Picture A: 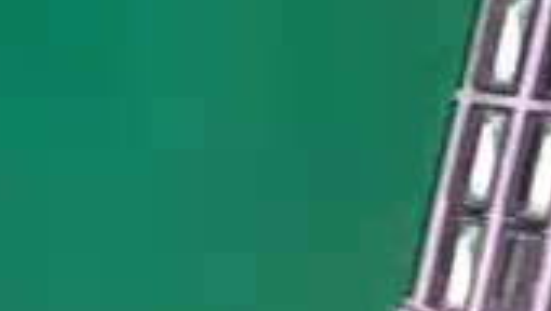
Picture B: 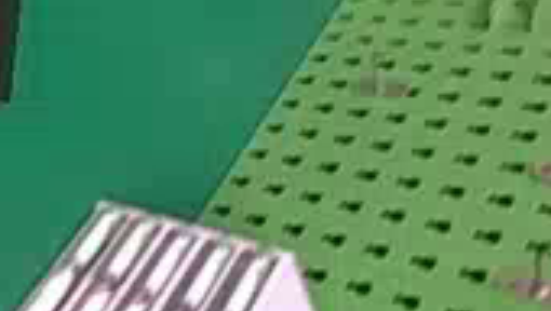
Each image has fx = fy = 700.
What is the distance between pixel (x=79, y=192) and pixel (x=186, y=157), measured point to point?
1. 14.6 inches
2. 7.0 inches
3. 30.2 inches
2

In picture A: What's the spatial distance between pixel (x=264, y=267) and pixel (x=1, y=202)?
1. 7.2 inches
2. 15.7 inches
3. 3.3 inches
1

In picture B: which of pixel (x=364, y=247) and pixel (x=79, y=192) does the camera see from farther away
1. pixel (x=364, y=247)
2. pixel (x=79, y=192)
1

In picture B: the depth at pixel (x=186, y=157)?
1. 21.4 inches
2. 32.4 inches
2

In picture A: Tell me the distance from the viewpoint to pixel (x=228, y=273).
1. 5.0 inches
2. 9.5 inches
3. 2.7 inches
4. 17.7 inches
4

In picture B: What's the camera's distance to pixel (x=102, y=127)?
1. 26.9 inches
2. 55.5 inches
1

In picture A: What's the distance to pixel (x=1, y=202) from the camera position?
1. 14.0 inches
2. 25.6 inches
1

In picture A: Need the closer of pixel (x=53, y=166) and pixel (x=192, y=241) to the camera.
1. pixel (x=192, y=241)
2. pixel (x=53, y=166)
2

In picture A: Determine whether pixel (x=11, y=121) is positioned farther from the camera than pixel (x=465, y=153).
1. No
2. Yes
1

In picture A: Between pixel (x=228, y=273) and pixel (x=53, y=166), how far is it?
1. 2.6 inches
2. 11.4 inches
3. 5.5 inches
3

